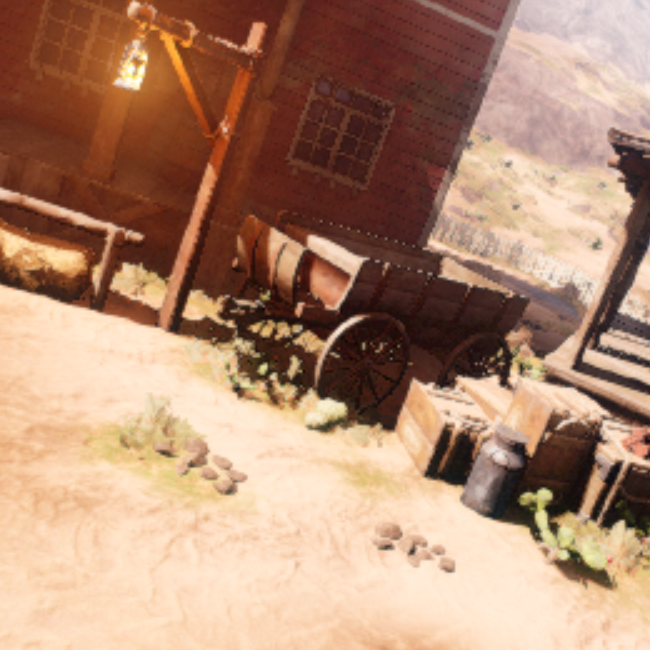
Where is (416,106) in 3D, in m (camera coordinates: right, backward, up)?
(1.62, -13.43, 3.67)

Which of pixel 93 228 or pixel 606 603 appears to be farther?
pixel 93 228

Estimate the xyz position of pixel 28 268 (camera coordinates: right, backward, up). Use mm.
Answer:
(-2945, -8797, 566)

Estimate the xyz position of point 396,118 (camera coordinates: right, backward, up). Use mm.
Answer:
(1285, -13455, 3449)

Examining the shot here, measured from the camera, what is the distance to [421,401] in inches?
314

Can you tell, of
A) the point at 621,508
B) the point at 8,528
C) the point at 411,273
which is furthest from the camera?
the point at 411,273

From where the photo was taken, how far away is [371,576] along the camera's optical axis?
216 inches

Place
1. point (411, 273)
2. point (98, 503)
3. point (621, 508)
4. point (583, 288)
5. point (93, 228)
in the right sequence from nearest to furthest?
point (98, 503)
point (621, 508)
point (411, 273)
point (93, 228)
point (583, 288)

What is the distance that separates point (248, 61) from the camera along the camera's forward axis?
27.3 feet

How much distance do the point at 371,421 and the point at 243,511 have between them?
2887 mm

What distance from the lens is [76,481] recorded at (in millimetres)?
5560

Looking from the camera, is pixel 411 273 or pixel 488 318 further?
pixel 488 318

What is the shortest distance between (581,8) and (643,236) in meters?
64.3

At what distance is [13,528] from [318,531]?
6.66 feet

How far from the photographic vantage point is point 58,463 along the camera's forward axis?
18.8 ft

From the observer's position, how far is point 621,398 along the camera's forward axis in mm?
9029

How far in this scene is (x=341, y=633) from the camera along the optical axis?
15.8 ft

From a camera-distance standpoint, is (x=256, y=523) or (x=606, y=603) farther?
(x=606, y=603)

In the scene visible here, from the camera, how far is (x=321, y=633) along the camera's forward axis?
4736 millimetres

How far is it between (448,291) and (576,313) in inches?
642

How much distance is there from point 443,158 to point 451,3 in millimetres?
2482

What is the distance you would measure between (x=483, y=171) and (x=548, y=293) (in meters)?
12.8

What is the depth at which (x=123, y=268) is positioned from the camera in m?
10.5
